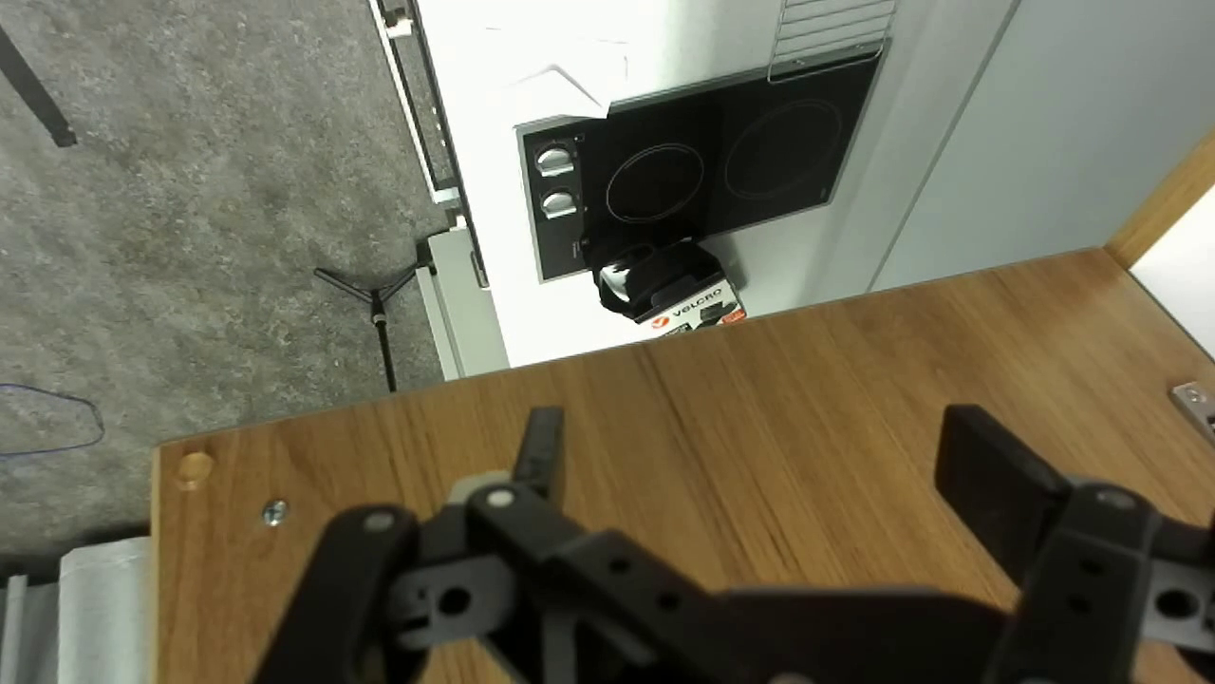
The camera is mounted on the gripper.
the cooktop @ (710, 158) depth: 940 mm
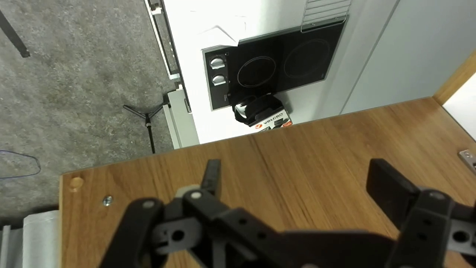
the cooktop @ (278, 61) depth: 940 mm
